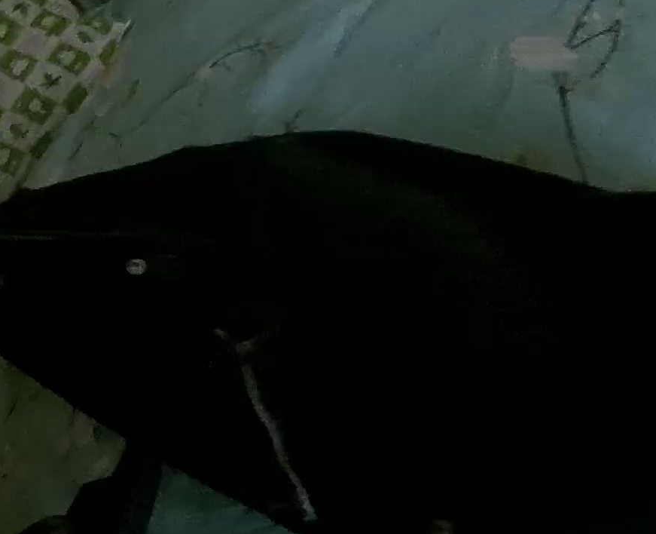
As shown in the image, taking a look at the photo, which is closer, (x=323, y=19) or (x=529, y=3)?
(x=529, y=3)

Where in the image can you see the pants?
(514, 368)

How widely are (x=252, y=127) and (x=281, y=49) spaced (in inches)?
2.56

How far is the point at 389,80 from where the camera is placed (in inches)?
8.61

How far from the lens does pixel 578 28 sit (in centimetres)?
17.5

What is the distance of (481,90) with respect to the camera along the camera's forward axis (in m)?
0.187

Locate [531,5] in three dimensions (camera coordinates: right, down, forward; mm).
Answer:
(108, -133, 192)

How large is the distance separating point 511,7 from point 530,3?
1.1 centimetres

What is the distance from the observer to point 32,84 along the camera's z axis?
15.83 inches

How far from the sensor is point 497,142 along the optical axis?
17.1 centimetres

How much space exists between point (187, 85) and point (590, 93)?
270 millimetres

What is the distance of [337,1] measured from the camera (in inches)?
10.36

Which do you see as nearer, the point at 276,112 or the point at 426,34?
the point at 426,34

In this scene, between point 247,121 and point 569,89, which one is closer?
point 569,89

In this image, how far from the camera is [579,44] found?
171 millimetres

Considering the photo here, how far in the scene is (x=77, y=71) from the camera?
431 millimetres

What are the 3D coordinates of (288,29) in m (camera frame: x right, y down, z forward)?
(-0.020, -0.159, 0.279)

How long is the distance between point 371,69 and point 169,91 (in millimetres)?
177

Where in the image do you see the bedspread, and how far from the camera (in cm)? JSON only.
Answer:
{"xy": [402, 13], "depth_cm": 23.3}
